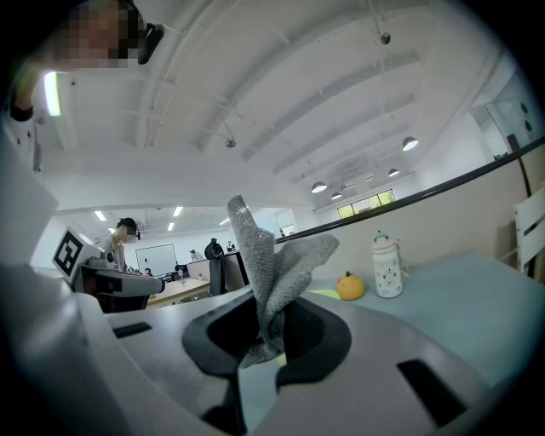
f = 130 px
> Any grey cloth in view?
yes
> Give me the range from the camera to point (173, 205). [meters]
2.21 meters
